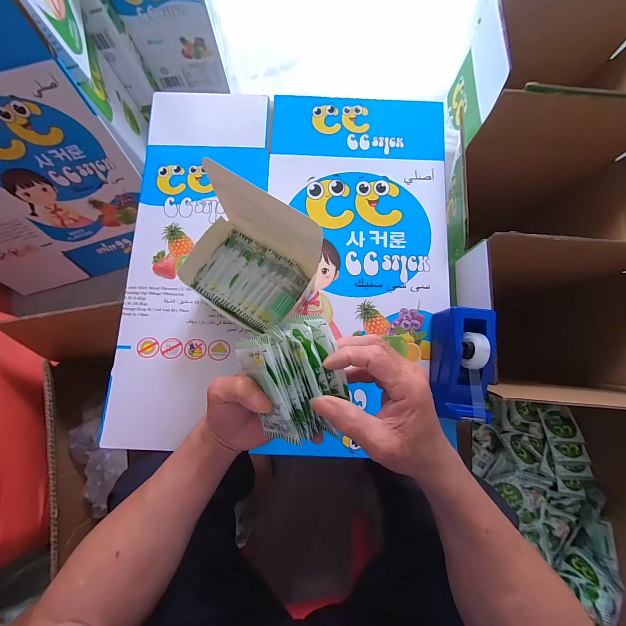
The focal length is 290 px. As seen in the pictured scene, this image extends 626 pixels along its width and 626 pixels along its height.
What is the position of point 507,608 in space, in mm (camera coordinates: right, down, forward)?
(166, 253, 244)

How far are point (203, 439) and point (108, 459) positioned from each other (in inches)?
16.66

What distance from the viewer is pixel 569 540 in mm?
565

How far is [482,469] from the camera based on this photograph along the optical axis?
23.50 inches

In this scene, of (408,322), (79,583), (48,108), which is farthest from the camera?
(48,108)

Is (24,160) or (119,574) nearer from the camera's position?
(119,574)

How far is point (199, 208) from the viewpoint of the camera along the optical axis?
47.2cm

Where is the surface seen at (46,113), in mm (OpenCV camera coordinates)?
(-515, -385, 551)

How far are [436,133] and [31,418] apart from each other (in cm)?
92.6

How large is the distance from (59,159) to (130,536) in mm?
743

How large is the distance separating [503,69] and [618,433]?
2.173ft

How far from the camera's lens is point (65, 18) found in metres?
0.55

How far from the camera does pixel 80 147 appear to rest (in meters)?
0.61

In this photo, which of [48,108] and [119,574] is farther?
[48,108]

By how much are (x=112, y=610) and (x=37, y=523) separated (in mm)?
414

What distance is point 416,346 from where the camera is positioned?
0.44m

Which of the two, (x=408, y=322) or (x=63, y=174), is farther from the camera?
(x=63, y=174)

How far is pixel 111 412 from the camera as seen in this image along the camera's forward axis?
16.37 inches

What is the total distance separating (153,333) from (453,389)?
44.1 centimetres

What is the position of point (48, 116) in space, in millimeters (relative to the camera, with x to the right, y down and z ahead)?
(-515, -382, 555)

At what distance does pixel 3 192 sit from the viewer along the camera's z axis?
2.101 ft

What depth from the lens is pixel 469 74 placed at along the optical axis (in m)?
0.61

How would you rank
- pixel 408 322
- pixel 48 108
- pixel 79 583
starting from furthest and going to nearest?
pixel 48 108
pixel 408 322
pixel 79 583
